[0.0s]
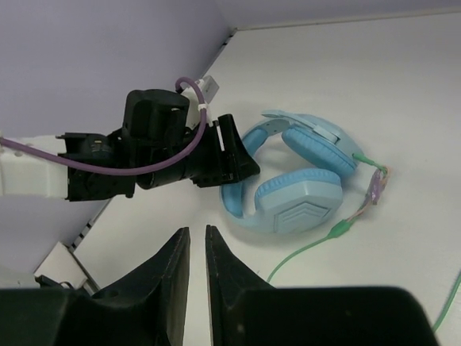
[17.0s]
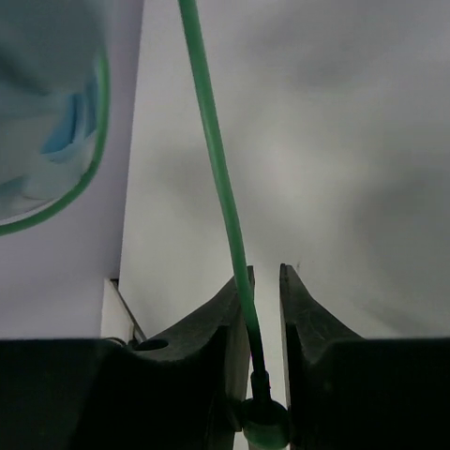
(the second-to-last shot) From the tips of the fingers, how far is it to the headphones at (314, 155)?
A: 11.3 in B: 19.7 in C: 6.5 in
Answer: A
